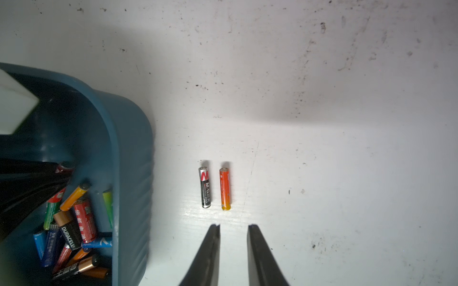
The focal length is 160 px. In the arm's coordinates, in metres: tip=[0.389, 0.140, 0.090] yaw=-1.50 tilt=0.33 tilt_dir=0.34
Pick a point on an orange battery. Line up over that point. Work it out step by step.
Orange battery: at (223, 171)
Where the gripper would land: (236, 179)
Offset right in the image: about -0.013 m
Offset up in the image: about 0.012 m
Image right, in the arm's axes = (cos(yaw), sin(yaw)) = (cos(-1.50), sin(-1.50)) = (0.071, -0.997)
Image up, in the arm's axes = (-sin(yaw), cos(yaw)) = (0.997, 0.071)
Move = offset right * image right + offset up * image up = -0.013 * (0.071, -0.997) + 0.012 * (0.997, 0.071) = (0.011, 0.014) m
New position = tip + move = (0.389, 0.140) + (0.011, 0.014) = (0.400, 0.154) m
Length of the move = sqrt(0.011^2 + 0.014^2) = 0.018 m
Already lined up (within 0.02 m)? 0.018 < 0.02, so yes
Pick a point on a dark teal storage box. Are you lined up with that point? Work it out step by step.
Dark teal storage box: at (86, 126)
Where the gripper would land: (236, 179)
Offset right in the image: about -0.172 m
Offset up in the image: about 0.054 m
Image right, in the arm's axes = (cos(yaw), sin(yaw)) = (cos(-1.50), sin(-1.50)) = (0.071, -0.997)
Image up, in the arm's axes = (-sin(yaw), cos(yaw)) = (0.997, 0.071)
Move = offset right * image right + offset up * image up = -0.172 * (0.071, -0.997) + 0.054 * (0.997, 0.071) = (0.042, 0.175) m
New position = tip + move = (0.389, 0.140) + (0.042, 0.175) = (0.431, 0.315) m
Length of the move = sqrt(0.042^2 + 0.175^2) = 0.180 m
Lined up (within 0.02 m)? 0.180 >= 0.02, so no
